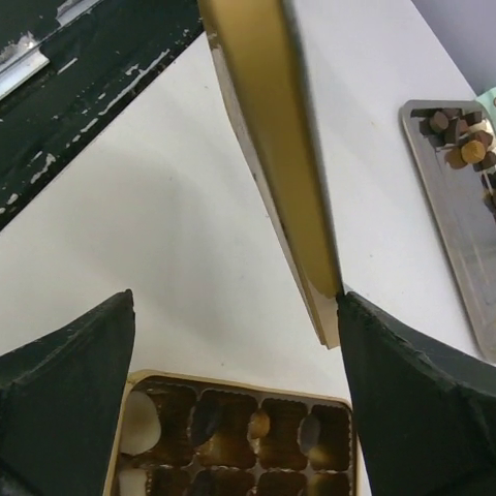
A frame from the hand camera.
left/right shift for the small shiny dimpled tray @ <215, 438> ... 13mm to the left
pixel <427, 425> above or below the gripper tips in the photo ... below
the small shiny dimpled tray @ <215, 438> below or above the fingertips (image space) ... below
